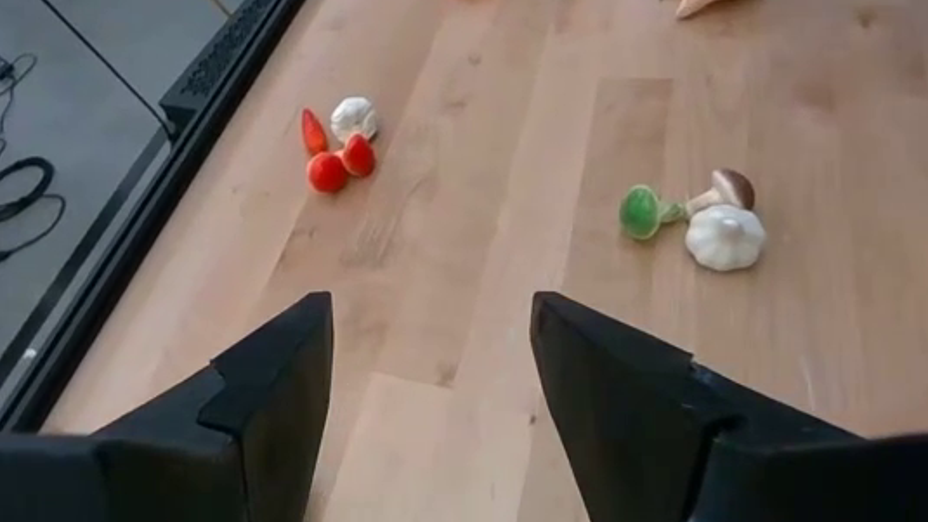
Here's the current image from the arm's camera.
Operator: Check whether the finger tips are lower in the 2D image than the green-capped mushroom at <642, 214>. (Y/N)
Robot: Y.
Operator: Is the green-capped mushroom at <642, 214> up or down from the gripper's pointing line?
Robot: Down.
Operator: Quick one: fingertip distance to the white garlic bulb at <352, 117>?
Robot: ~32.9 centimeters.
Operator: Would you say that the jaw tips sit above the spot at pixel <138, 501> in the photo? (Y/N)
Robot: Y.
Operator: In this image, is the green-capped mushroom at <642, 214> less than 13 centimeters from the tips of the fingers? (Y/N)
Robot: N.
